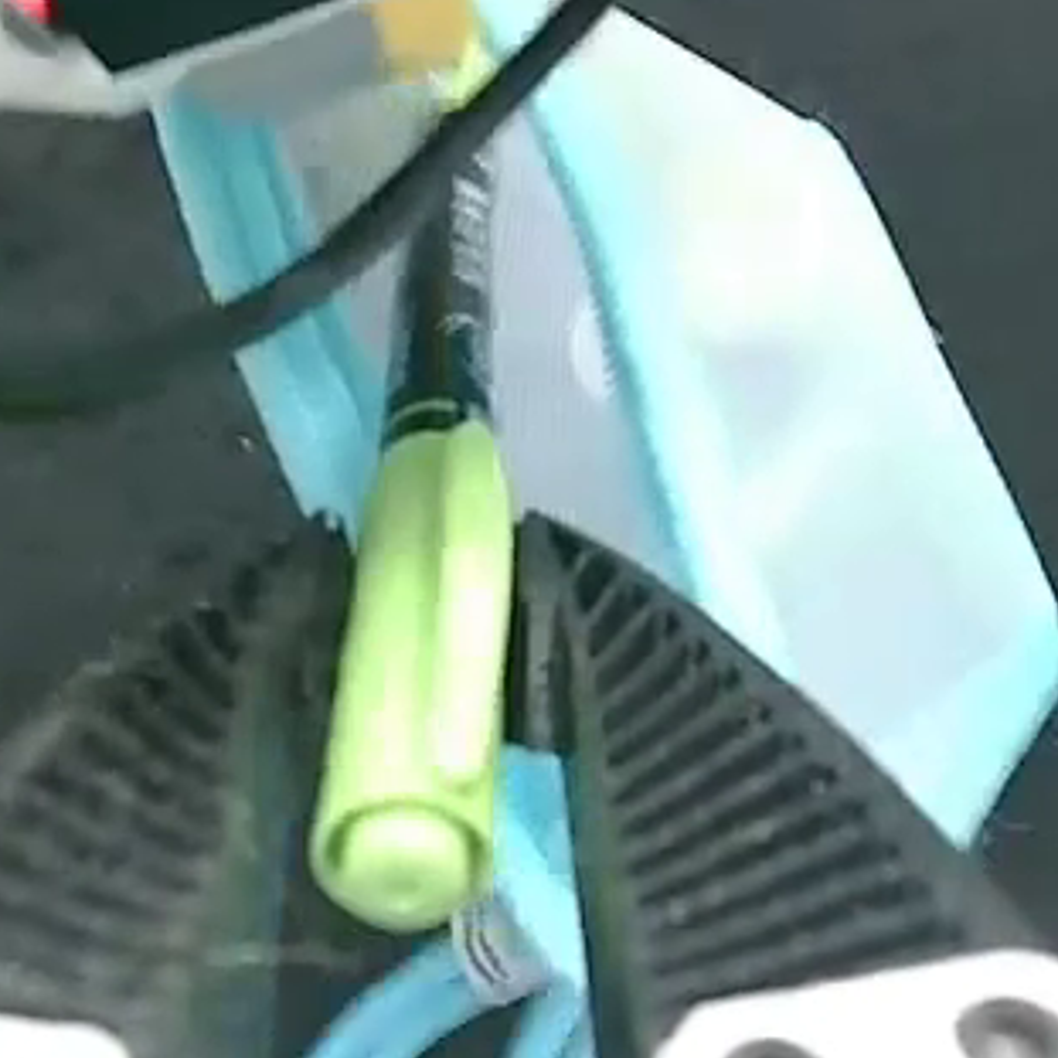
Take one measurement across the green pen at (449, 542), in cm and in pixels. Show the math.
Physical size ≈ 1.2 cm
Opposite edges: (361, 536), (510, 547)
Size in pixels = √((510 - 361)² + (547 - 536)²) = 149 px
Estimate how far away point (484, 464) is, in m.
0.131
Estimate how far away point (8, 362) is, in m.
0.277
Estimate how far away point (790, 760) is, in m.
0.099
